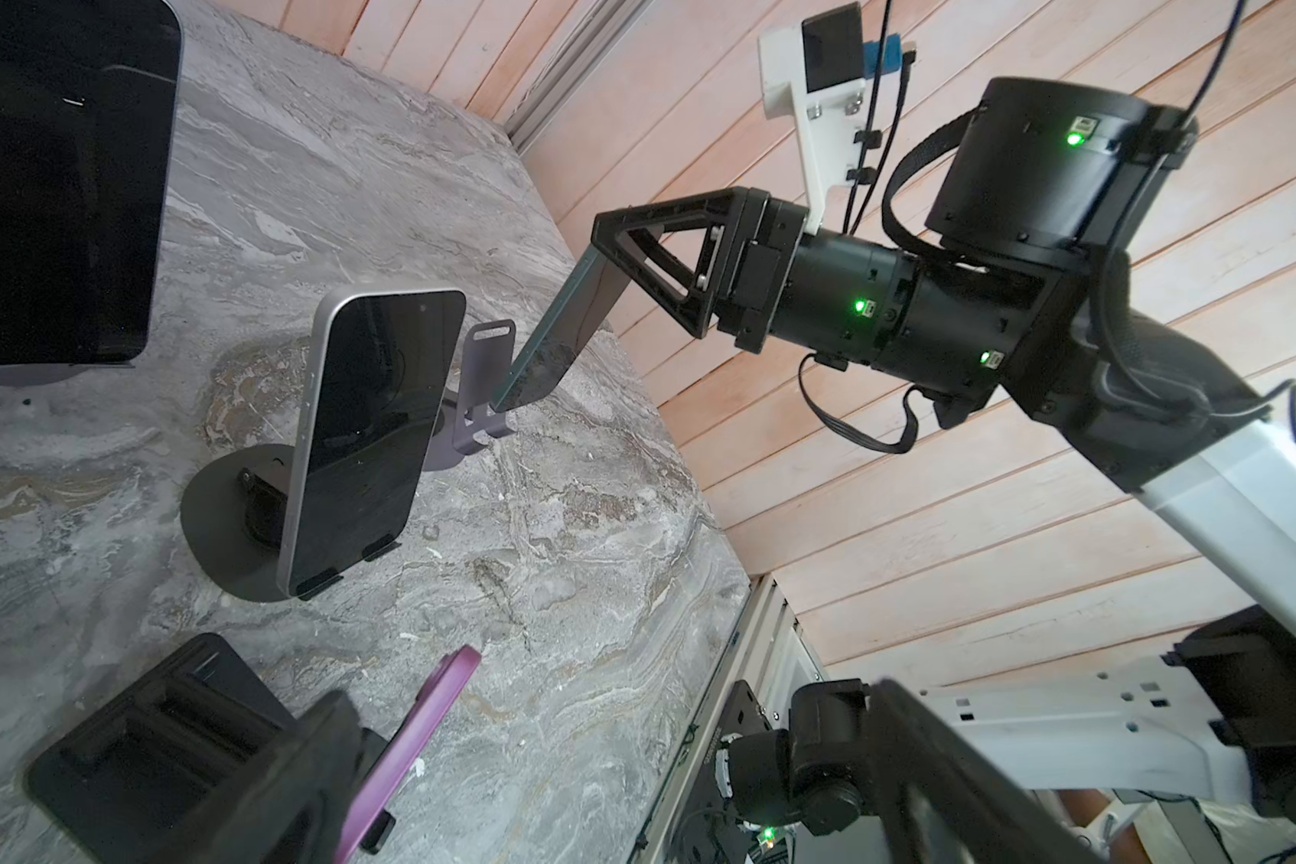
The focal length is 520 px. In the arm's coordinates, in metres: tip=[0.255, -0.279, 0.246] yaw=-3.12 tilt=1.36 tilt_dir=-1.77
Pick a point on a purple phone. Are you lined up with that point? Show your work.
Purple phone: at (431, 728)
Going straight down, the gripper lands at: (390, 786)
Offset right in the picture ≈ 0.007 m
Offset up in the picture ≈ 0.014 m
Picture right, in the arm's axes = (cos(yaw), sin(yaw)) = (cos(-3.12), sin(-3.12)) = (-1.000, -0.022)
Picture up, in the arm's axes = (-sin(yaw), cos(yaw)) = (0.022, -1.000)
Move = offset right · picture right + offset up · picture up = 0.007 · (-1.000, -0.022) + 0.014 · (0.022, -1.000) = (-0.007, -0.014) m
Goal = tip + move = (0.255, -0.279) + (-0.007, -0.014) = (0.248, -0.293) m
Length of the move = √((-0.007)² + (-0.014)²) = 0.016 m
Lined up (within 0.02 m)? 0.016 < 0.02, so yes
